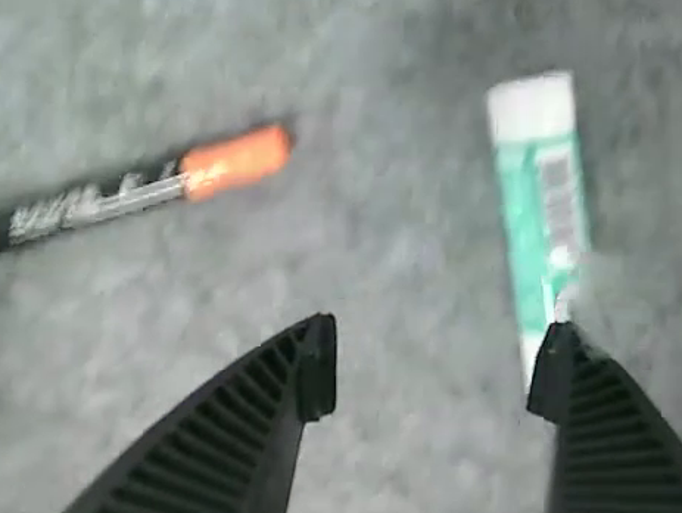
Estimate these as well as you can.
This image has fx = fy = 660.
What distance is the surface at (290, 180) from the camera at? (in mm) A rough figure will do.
187 mm
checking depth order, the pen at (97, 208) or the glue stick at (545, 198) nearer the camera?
the glue stick
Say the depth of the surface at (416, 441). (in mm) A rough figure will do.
196 mm
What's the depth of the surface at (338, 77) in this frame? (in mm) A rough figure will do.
180 mm
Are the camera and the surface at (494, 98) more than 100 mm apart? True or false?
true
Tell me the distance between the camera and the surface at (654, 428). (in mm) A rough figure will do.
97 mm
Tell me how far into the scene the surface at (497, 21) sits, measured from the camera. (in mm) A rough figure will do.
173 mm
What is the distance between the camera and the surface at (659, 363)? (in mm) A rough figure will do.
183 mm
